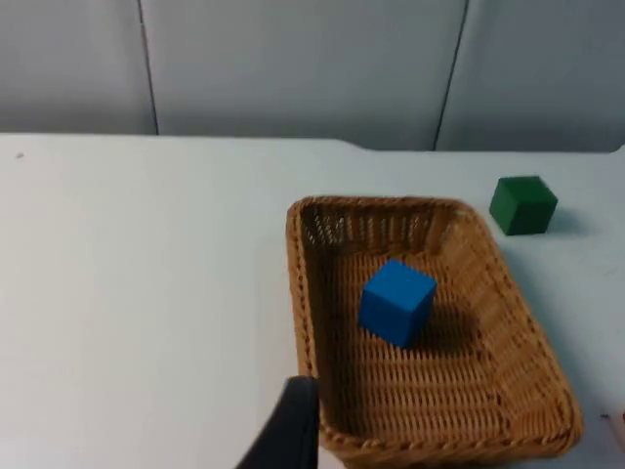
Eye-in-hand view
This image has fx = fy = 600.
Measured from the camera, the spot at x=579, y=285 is 63.7 cm away.
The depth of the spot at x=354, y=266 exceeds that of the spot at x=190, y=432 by 14.9 cm.
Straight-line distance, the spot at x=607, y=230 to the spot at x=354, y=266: 32.2 cm.
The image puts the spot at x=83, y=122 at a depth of 85.9 cm.
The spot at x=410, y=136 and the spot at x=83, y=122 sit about 47.3 cm from each other.
